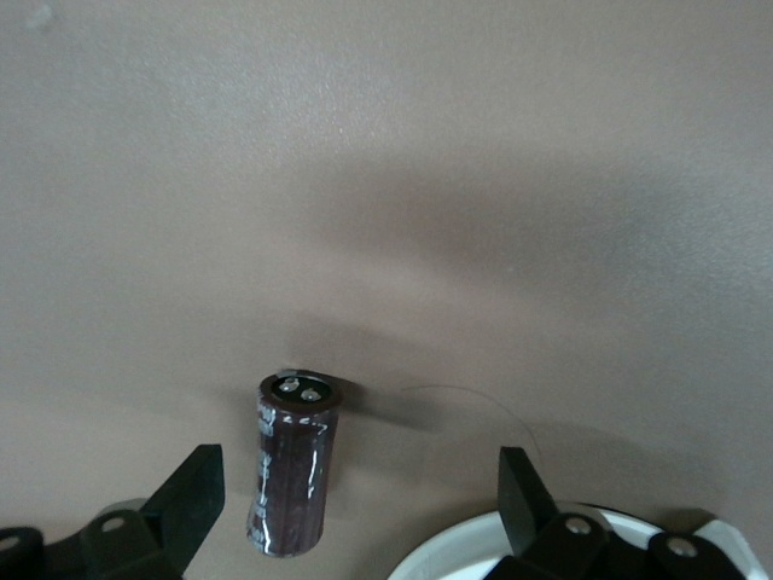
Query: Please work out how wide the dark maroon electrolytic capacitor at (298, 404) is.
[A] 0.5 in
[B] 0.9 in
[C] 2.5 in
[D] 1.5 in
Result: [B]
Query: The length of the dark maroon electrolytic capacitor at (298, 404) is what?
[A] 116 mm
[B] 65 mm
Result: [B]
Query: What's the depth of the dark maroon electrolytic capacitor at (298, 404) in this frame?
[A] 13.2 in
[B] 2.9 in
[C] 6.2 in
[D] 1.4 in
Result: [C]
